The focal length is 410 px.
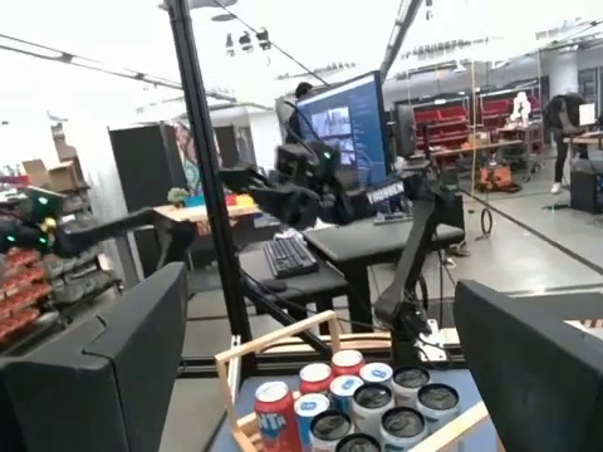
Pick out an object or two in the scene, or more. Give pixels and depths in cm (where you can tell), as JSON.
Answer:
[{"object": "shelf", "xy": [269, 352]}, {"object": "cans", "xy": [346, 402], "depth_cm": 59.8}]

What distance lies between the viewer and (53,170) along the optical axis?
4240 millimetres

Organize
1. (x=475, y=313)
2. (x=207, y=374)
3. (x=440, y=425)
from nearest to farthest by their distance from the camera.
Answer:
(x=475, y=313) < (x=440, y=425) < (x=207, y=374)

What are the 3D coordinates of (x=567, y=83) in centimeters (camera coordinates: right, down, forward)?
(301.6, -161.9, 454.7)

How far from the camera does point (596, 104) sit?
4516 millimetres

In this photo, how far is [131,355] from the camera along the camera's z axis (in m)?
0.061

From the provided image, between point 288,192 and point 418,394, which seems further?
point 288,192

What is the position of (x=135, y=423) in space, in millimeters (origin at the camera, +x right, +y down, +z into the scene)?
(-27, 32, 65)

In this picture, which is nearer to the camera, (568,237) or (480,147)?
(568,237)

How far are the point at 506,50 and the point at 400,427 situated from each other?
4822 millimetres

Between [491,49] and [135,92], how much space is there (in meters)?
4.023

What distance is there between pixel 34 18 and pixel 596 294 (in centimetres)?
448.4

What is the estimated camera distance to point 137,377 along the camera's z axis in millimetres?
64

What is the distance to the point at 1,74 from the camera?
385.0 cm

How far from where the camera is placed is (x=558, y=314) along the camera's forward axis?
259.0cm

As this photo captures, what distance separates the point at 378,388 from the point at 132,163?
14.926 ft

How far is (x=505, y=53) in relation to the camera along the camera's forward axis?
4.302 meters

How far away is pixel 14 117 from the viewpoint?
156.53 inches
